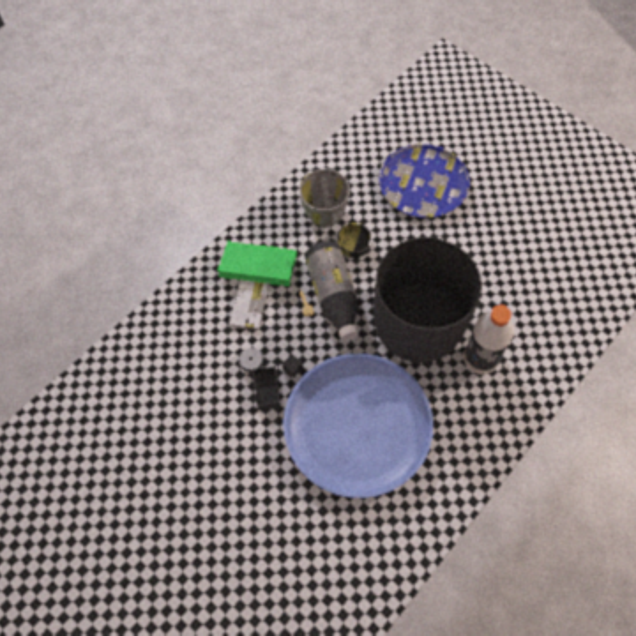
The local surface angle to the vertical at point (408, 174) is 90°.
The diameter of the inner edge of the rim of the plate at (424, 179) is 17 cm.
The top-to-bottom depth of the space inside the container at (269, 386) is 2 cm.
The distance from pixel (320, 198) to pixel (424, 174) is 21 cm.
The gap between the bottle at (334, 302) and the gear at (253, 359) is 12 cm.
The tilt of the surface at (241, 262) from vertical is 81°.
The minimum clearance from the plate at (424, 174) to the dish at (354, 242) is 7 cm.
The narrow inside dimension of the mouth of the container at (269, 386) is 3 cm.
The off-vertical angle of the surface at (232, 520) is 90°.
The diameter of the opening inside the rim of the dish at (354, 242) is 6 cm.
